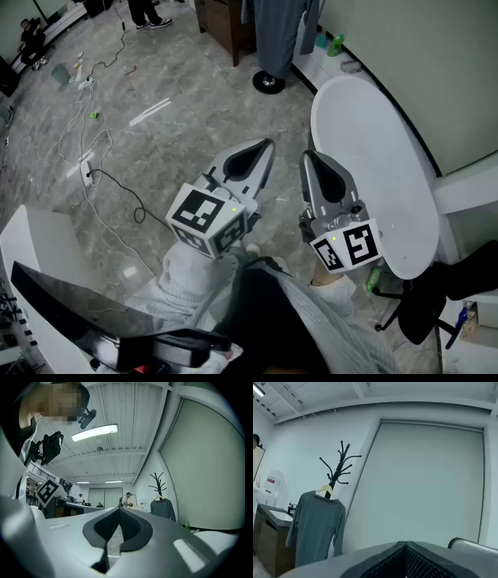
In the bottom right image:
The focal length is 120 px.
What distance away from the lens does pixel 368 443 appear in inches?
71.81

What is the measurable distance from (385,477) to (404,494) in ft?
1.192

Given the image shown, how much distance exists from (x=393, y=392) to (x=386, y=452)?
1.037 meters

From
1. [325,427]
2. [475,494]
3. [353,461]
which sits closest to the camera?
[475,494]

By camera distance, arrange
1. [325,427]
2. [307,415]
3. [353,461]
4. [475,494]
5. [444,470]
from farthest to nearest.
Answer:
[307,415] → [325,427] → [353,461] → [444,470] → [475,494]

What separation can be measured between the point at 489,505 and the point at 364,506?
146.7 cm

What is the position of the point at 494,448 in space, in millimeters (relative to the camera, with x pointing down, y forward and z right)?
(-394, 987, 1384)

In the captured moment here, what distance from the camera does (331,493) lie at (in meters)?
1.227

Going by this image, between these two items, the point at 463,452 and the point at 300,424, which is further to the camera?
the point at 300,424

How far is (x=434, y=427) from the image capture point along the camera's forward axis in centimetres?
158.1

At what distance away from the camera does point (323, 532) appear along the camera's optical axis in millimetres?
1012

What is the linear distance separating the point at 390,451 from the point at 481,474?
1261mm

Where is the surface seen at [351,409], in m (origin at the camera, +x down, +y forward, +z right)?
(-1.362, 2.235, -0.513)

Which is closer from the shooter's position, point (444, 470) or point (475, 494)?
point (475, 494)

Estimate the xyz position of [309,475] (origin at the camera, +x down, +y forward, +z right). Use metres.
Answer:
(-0.078, 2.053, -1.136)

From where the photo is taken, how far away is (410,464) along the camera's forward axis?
1.535 metres

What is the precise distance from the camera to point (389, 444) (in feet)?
5.838

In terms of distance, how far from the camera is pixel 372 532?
1433mm

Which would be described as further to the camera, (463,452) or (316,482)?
(316,482)

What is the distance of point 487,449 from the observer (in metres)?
1.076

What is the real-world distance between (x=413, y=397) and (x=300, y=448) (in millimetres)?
2413

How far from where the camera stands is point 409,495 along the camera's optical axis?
4.597ft

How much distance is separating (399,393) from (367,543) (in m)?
2.240
